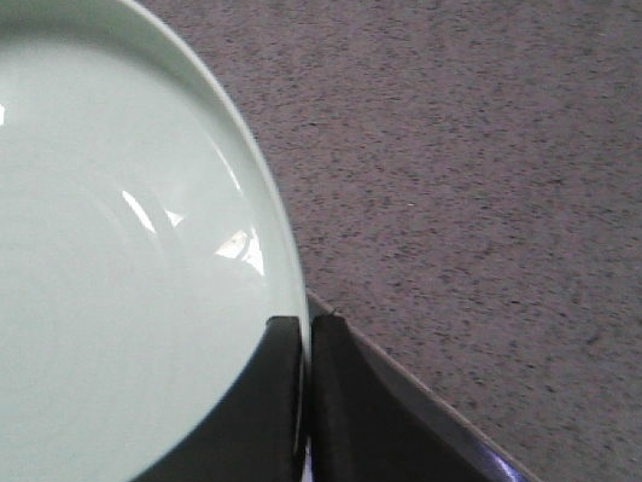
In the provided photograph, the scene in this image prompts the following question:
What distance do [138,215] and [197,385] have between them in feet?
0.16

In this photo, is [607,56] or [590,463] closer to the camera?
[590,463]

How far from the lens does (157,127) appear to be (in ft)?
0.54

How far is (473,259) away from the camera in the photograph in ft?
1.01

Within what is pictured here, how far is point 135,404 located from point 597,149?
29.7cm

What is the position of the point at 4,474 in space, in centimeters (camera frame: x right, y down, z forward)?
(-8.1, 5.9, 15.4)

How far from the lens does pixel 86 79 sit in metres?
0.17

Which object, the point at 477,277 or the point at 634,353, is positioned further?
the point at 477,277

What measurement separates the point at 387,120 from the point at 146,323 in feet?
0.87

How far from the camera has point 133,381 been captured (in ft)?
0.50

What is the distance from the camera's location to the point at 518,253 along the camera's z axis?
30.7 cm

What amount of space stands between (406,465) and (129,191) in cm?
11.7

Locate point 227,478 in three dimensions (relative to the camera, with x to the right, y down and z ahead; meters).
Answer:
(-0.010, 0.025, 0.065)

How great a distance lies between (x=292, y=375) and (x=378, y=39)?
1.300 feet

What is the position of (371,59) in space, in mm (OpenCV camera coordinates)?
(37, -133, 430)

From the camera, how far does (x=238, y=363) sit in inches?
5.86

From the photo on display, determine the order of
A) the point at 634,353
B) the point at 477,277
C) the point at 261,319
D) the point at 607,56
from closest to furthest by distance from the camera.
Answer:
the point at 261,319 → the point at 634,353 → the point at 477,277 → the point at 607,56

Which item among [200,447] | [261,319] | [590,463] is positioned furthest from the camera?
[590,463]

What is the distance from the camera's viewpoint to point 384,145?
0.37 metres

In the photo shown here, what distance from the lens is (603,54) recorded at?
396 mm

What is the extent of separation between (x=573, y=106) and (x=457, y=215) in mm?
114

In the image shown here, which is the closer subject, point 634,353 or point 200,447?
point 200,447

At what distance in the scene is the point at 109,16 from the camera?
16.1 cm
